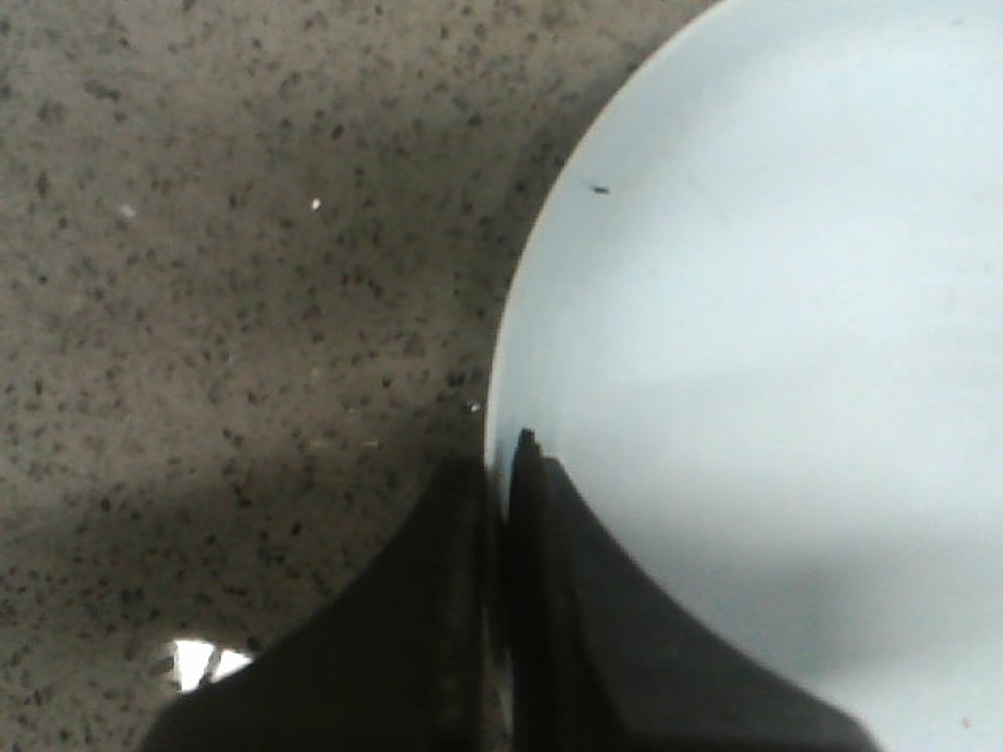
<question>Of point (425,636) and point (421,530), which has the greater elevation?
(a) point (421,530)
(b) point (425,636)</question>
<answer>(b) point (425,636)</answer>
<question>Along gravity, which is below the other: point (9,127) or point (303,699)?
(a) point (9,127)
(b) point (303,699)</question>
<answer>(a) point (9,127)</answer>
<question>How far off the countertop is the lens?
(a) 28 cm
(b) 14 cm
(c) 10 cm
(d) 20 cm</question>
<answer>(b) 14 cm</answer>
